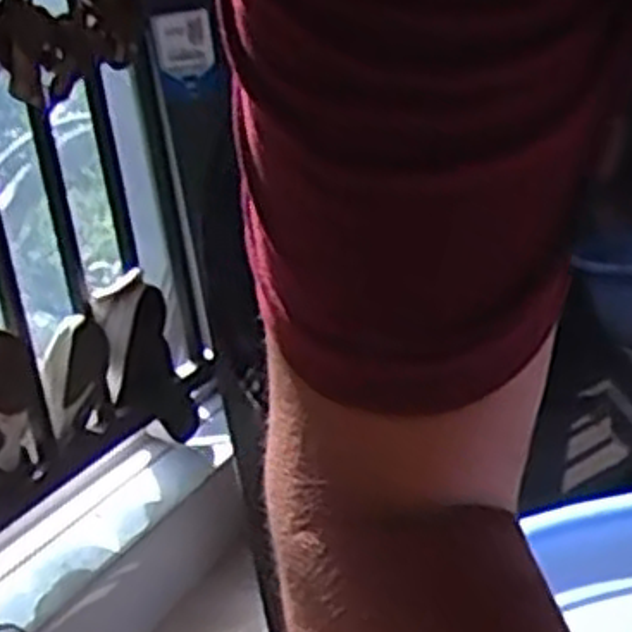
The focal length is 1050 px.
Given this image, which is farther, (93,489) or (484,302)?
(93,489)

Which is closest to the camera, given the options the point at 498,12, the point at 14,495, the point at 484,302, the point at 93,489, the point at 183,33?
the point at 498,12

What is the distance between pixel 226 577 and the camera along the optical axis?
1501mm

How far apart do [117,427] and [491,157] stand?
1253 millimetres

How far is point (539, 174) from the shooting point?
237 mm

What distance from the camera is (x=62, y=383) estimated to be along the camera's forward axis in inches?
51.42

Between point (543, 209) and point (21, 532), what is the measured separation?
49.69 inches

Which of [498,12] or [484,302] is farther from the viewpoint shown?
[484,302]

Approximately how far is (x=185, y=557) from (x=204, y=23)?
745 millimetres

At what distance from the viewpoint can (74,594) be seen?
1.300m

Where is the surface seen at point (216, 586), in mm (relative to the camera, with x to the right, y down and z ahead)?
(-140, 382, 1481)

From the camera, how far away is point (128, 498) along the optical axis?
1.547m

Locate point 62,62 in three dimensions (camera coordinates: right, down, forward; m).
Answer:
(-0.287, -0.287, 1.296)

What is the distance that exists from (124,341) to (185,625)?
384 millimetres

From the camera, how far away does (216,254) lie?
1097mm

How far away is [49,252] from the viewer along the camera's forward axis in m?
1.693

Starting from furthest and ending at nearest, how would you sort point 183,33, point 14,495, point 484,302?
point 14,495, point 183,33, point 484,302

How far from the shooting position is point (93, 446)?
4.554ft

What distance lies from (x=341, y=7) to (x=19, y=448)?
3.754 feet

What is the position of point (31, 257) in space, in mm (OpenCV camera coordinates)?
(-411, -81, 1621)

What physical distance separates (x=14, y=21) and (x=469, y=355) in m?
1.120

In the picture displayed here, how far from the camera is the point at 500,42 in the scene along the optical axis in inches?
8.67

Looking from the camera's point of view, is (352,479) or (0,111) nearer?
(352,479)
